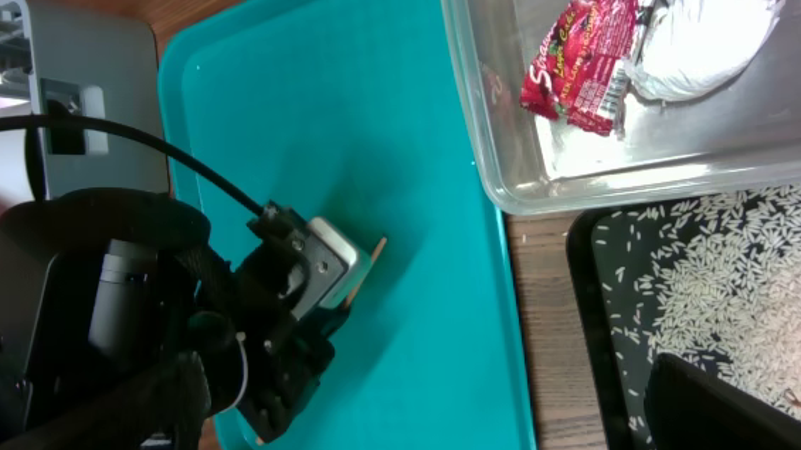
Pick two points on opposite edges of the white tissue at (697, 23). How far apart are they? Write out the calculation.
True size ~ 5.1 cm
Edge pixels: (659, 9), (760, 46)
Size in the image = sqrt((760 - 659)**2 + (46 - 9)**2) = 108 px
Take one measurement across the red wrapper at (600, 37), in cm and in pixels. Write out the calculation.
True size ~ 4.6 cm
Edge pixels: (556, 22), (633, 49)
Size in the image = sqrt((633 - 556)**2 + (49 - 22)**2) = 82 px
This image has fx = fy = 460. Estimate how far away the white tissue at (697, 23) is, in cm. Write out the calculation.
Depth = focal length * true size / size in the image = 460 * 5.1 / 108 = 21.7 cm
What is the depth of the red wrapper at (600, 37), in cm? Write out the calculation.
Depth = focal length * true size / size in the image = 460 * 4.6 / 82 = 25.8 cm
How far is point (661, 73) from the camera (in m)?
0.24
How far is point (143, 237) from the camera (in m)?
0.18
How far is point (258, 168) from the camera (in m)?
0.40
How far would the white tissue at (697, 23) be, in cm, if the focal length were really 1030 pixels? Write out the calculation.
Depth = focal length * true size / size in the image = 1030 * 5.1 / 108 = 48.6 cm
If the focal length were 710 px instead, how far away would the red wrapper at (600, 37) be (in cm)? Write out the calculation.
Depth = focal length * true size / size in the image = 710 * 4.6 / 82 = 39.8 cm
